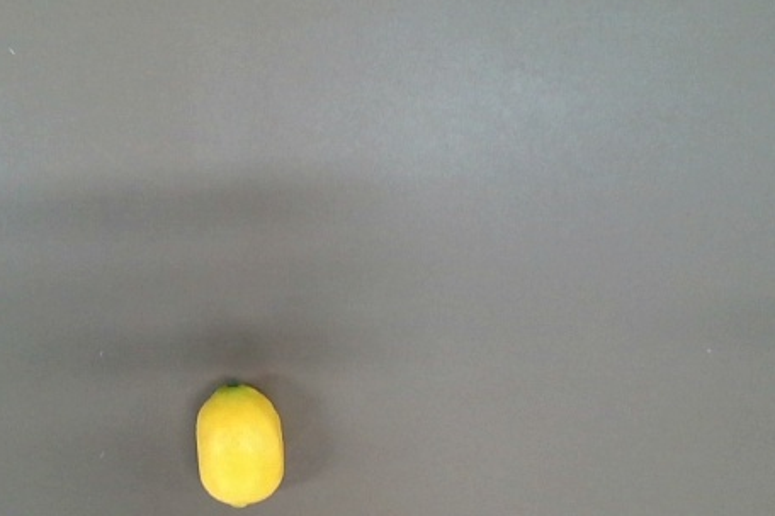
i wonder if the lemon is wider than 10 cm
Answer yes or no.
Answer: no
The lemon length?
Answer: 8.5 cm
Let me know the depth of the lemon.
Answer: 43.8 cm
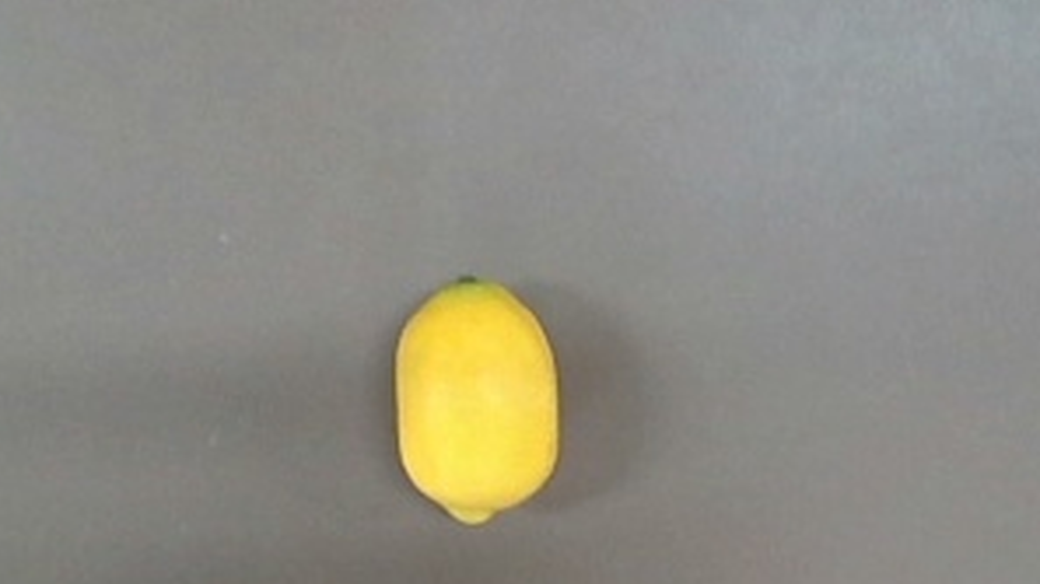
Let me know the depth of the lemon.
Answer: 48.4 cm
